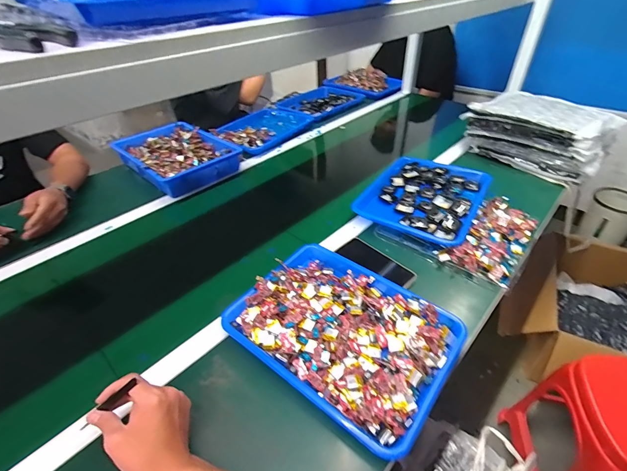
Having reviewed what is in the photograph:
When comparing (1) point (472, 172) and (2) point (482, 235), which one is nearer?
(2) point (482, 235)

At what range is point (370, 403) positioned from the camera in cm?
43.5

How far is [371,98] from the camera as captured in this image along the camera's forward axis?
4.427 ft

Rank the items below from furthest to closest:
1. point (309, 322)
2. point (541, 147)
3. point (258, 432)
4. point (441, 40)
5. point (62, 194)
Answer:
point (441, 40) > point (541, 147) > point (62, 194) > point (309, 322) > point (258, 432)

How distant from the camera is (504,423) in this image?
1.038 metres

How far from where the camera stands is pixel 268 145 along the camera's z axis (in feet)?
3.441

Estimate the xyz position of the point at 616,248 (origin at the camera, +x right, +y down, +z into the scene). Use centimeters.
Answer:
(116.7, 5.1, 126.5)

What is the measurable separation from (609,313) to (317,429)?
3.844 feet

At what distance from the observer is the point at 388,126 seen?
188.9 cm

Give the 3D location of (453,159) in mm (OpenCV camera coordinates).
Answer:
(419, -227, 991)

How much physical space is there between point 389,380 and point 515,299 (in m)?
0.981

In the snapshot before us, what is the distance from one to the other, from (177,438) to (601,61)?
6.075 ft

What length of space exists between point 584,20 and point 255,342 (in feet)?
5.474

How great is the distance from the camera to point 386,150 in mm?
1954

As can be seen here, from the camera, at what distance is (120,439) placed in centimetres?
36.9

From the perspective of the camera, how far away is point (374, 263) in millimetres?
1058

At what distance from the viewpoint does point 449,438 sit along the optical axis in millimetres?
675

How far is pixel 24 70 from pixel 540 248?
1520mm

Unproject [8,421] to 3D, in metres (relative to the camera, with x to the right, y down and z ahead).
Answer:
(-0.409, 0.249, 0.456)

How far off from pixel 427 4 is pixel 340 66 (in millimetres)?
1530

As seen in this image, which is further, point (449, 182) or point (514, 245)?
point (449, 182)

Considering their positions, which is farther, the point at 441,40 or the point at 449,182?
the point at 441,40

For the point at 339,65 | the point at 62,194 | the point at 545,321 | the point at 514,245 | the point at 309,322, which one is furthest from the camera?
the point at 339,65
